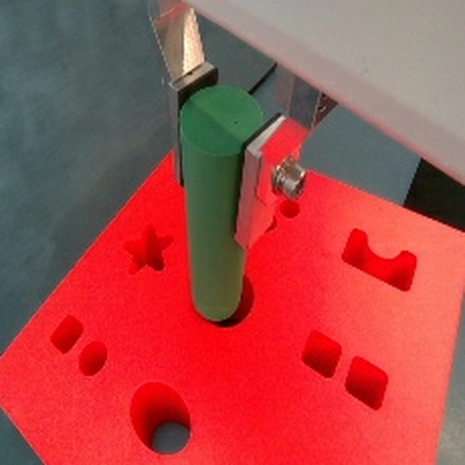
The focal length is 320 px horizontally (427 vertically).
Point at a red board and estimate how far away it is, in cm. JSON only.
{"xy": [328, 397], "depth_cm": 16.6}
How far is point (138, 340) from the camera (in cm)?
19.6
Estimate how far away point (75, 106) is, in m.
0.296
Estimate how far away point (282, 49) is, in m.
0.073
